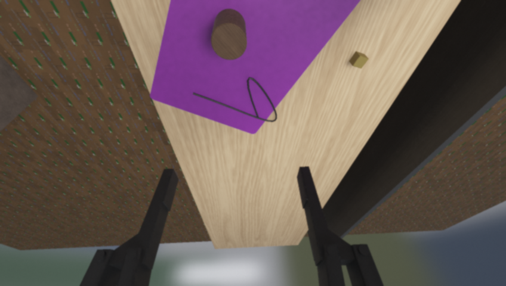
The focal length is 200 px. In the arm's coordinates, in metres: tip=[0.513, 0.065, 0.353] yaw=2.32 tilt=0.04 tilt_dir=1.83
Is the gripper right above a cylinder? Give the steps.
Cylinder: pixel (229, 34)
Where the gripper would land: (237, 26)
Error right in the picture ≈ -0.012 m
Error up in the picture ≈ -0.010 m
Picture right, in the arm's axes = (cos(yaw), sin(yaw)) = (cos(2.32), sin(2.32)) = (-0.681, 0.732)
Picture up, in the arm's axes = (-sin(yaw), cos(yaw)) = (-0.732, -0.681)
Move = error right * picture right + error up * picture up = -0.012 * (-0.681, 0.732) + (-0.010) * (-0.732, -0.681) = (0.015, -0.002) m
Target = tip + move = (0.513, 0.065) + (0.015, -0.002) = (0.528, 0.063) m
Distance to move = sqrt(0.015^2 + (-0.002)^2) = 0.015 m
Lined up (within 0.02 m)? 0.015 < 0.02, so yes
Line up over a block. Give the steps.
Block: pixel (358, 59)
Where the gripper would land: (237, 26)
Error right in the picture ≈ 0.243 m
Error up in the picture ≈ -0.085 m
Picture right, in the arm's axes = (cos(yaw), sin(yaw)) = (cos(2.32), sin(2.32)) = (-0.681, 0.732)
Picture up, in the arm's axes = (-sin(yaw), cos(yaw)) = (-0.732, -0.681)
Move = error right * picture right + error up * picture up = 0.243 * (-0.681, 0.732) + (-0.085) * (-0.732, -0.681) = (-0.103, 0.236) m
Target = tip + move = (0.513, 0.065) + (-0.103, 0.236) = (0.410, 0.301) m
Distance to move = sqrt((-0.103)^2 + 0.236^2) = 0.257 m
Already lined up (within 0.02 m)? 0.257 >= 0.02, so no
